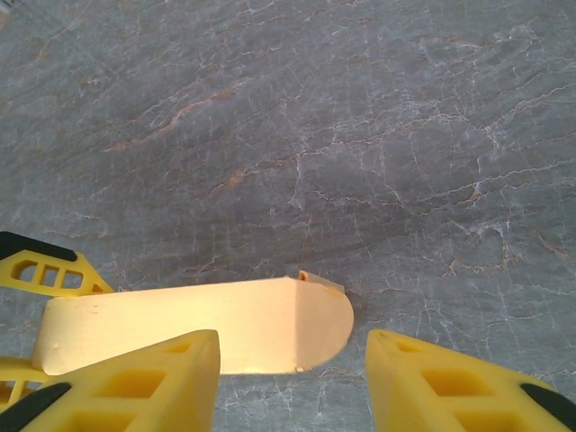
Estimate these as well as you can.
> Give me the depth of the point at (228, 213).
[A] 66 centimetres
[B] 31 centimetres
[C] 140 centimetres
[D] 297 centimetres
[B]
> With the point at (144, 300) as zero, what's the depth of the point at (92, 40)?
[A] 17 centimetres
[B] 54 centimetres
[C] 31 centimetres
[C]
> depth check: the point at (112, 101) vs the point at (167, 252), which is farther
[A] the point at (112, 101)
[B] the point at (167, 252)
[A]
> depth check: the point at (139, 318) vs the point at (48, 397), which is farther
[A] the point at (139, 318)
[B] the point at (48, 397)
[A]
